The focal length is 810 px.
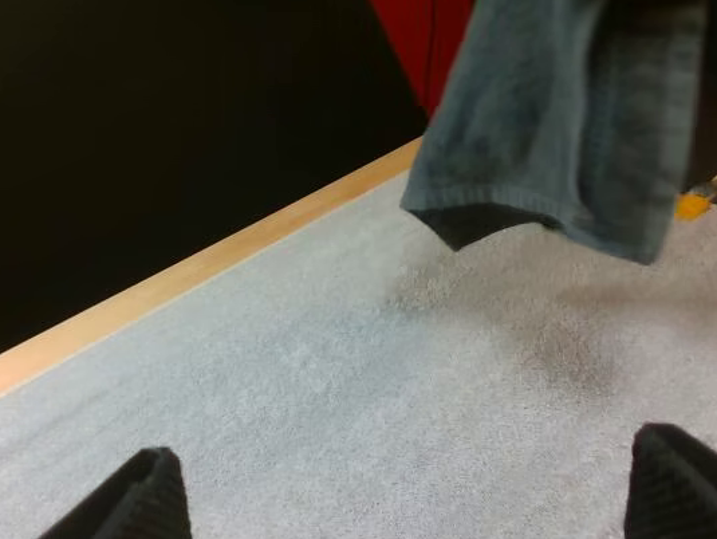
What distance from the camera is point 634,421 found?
52.8 cm

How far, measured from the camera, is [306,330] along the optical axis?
0.64 meters

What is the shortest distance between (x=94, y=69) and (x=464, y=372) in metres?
0.57

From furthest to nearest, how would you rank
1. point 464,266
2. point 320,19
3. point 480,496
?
point 320,19, point 464,266, point 480,496

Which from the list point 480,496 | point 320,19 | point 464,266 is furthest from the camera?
point 320,19

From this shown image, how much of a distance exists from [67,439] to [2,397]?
0.08m

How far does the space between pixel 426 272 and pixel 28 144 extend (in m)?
0.48

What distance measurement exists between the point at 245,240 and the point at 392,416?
282 mm

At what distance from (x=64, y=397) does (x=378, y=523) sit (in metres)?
0.26

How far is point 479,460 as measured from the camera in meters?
0.52

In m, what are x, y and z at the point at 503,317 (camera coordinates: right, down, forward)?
(0.114, 0.037, 0.640)

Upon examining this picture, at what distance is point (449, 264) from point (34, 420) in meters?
0.35

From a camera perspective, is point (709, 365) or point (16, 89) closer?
point (709, 365)

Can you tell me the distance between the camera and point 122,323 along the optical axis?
670 mm

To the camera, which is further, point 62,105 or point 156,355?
point 62,105

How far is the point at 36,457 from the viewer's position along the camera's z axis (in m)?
0.55

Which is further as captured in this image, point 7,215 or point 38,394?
point 7,215

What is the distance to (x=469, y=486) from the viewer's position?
1.636 ft

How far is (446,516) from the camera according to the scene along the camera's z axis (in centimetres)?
48.1

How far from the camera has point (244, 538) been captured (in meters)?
0.48

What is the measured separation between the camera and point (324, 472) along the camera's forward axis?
1.701ft

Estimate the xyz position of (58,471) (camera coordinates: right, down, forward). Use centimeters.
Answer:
(-19.8, 13.3, 54.1)

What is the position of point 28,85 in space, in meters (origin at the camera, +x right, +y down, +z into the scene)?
(-0.345, -0.193, 0.873)
